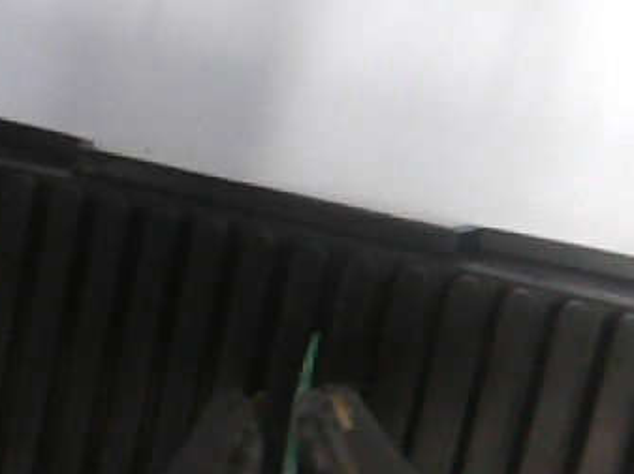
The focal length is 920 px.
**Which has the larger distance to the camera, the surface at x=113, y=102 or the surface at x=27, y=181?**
surface at x=113, y=102

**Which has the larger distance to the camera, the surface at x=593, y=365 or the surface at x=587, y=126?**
surface at x=587, y=126

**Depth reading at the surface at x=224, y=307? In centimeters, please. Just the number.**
17.5

